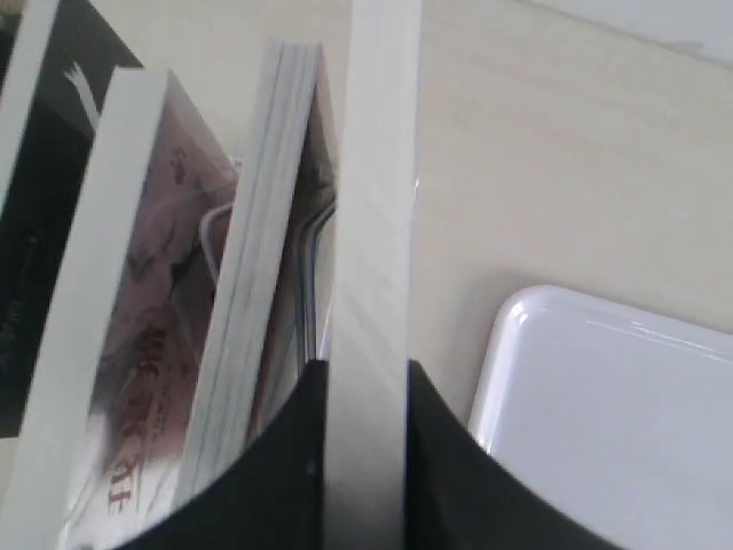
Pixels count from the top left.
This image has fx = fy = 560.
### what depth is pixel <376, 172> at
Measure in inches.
Around 4 inches.

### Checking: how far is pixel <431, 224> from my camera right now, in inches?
Around 15 inches.

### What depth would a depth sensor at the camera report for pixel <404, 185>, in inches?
Around 4 inches.

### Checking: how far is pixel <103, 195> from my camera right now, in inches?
Around 6 inches.

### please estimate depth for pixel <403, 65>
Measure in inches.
Around 4 inches.

